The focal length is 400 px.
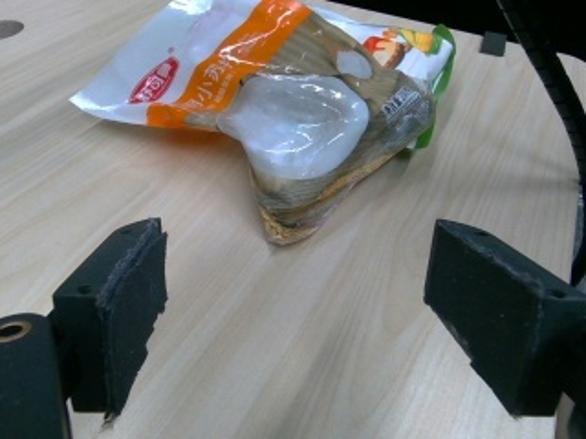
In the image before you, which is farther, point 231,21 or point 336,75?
point 231,21

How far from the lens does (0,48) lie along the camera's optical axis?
350 millimetres

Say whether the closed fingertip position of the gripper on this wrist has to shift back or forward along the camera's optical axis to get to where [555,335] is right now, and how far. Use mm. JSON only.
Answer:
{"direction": "back", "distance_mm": 42}

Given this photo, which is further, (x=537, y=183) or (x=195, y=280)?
(x=537, y=183)

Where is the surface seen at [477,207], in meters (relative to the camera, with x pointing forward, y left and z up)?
(0.245, -0.109, 0.007)

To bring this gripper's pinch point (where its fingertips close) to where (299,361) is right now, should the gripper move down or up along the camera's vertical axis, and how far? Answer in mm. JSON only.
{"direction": "down", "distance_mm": 55}

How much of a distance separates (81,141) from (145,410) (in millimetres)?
192

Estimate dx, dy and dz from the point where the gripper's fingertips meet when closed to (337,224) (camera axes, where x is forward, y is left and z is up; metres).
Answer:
(0.115, -0.024, 0.005)

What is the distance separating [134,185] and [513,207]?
0.230 m

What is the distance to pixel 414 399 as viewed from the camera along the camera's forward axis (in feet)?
0.550

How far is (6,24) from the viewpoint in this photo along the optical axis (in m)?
0.383

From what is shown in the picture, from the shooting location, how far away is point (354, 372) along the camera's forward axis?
0.570 ft

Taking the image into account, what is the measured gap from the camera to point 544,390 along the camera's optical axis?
0.245ft

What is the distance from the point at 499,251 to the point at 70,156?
0.851ft

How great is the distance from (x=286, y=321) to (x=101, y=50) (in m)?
0.316

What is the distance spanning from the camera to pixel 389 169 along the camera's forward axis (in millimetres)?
264

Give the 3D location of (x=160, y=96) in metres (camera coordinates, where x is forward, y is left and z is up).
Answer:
(0.269, 0.092, 0.086)

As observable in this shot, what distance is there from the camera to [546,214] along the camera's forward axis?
9.63 inches

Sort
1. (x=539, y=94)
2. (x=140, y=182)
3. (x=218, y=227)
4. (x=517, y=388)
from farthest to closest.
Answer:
(x=539, y=94) > (x=140, y=182) > (x=218, y=227) > (x=517, y=388)

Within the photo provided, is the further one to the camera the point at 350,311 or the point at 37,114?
the point at 37,114

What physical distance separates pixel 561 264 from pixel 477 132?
0.380 feet

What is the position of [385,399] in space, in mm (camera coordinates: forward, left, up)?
(167, -38, -75)

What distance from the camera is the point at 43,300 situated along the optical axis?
18.4 centimetres

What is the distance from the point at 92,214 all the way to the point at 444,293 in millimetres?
198

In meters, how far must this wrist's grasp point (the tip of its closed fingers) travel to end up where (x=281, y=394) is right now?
0.083

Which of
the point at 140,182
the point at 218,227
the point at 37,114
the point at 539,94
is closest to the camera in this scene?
the point at 218,227

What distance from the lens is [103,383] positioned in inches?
2.63
